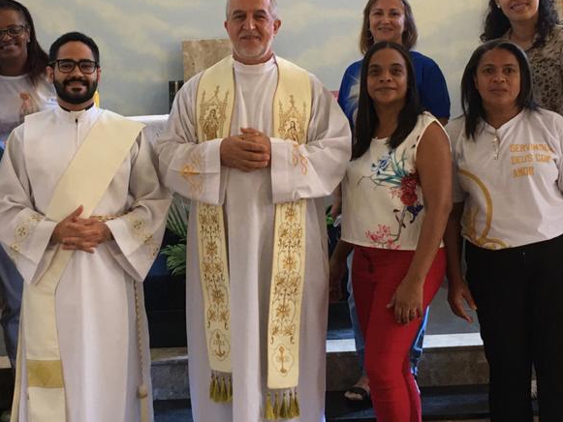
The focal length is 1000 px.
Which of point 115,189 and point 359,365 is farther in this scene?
point 359,365

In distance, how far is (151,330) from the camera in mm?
4035

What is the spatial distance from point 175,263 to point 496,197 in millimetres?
1757

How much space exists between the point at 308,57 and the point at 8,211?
400 cm

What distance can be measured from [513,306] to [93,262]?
118cm

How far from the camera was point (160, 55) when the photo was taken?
649cm

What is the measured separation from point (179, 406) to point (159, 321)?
612mm

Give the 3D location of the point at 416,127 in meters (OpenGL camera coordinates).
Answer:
(0.38, 0.24, -2.82)

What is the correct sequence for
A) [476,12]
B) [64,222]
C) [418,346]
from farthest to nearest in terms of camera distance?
[476,12]
[418,346]
[64,222]

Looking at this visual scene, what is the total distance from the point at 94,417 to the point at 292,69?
1.15 metres

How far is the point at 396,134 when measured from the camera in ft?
9.26

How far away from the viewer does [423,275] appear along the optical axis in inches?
109

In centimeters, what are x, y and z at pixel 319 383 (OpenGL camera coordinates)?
(11, -49, -294)

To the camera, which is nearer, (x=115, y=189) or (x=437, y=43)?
(x=115, y=189)

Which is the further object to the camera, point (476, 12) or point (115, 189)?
point (476, 12)

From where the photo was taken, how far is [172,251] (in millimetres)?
4335

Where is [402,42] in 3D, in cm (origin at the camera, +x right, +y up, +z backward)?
(39, 54, -320)

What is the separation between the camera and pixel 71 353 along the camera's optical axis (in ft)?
9.25

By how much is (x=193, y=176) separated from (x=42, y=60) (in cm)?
76

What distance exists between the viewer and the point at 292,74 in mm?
2931

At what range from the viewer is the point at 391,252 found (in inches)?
112

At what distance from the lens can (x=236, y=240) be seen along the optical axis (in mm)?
2862

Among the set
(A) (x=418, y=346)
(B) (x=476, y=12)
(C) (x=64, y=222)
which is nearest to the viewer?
(C) (x=64, y=222)
